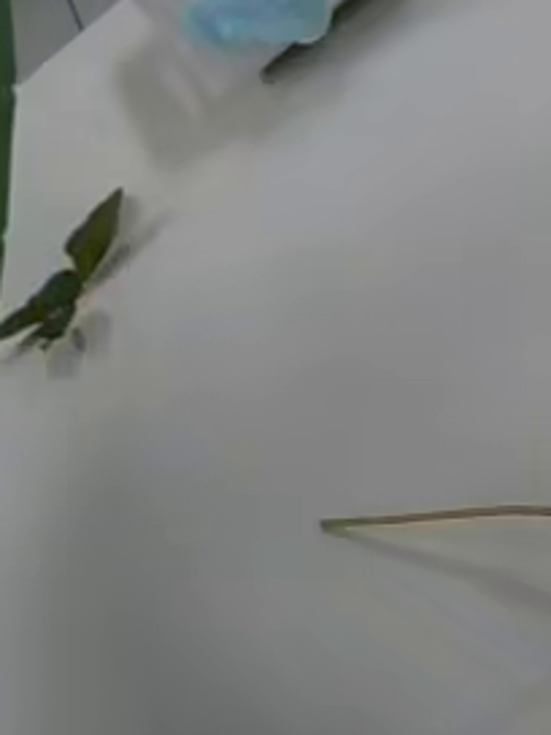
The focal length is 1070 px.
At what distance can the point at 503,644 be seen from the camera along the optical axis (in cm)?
33.2

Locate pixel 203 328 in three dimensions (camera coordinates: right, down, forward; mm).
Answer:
(-37, -21, 548)

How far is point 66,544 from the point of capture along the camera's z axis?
19.84 inches

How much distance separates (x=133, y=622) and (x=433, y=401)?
0.491 feet

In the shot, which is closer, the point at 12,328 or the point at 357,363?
the point at 357,363

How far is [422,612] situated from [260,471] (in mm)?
113

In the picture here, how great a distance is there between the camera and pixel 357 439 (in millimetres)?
427

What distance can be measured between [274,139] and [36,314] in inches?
7.19

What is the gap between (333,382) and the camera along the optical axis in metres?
0.46

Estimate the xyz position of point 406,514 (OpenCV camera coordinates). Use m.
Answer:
(0.047, 0.051, 0.387)

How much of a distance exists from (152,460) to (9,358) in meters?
0.20

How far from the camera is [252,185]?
61.8 centimetres

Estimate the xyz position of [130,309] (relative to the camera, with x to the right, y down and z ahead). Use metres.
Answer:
(-0.082, -0.034, 0.610)

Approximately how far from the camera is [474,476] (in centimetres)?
37.9

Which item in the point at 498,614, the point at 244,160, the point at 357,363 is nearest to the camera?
the point at 498,614

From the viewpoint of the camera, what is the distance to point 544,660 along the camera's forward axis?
320mm

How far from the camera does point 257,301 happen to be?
535 millimetres

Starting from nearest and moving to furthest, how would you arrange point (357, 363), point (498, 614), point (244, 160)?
point (498, 614) → point (357, 363) → point (244, 160)

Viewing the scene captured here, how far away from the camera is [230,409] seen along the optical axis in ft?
1.61

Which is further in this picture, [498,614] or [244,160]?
[244,160]

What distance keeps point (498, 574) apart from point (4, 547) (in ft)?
0.90

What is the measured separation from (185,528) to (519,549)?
0.16m
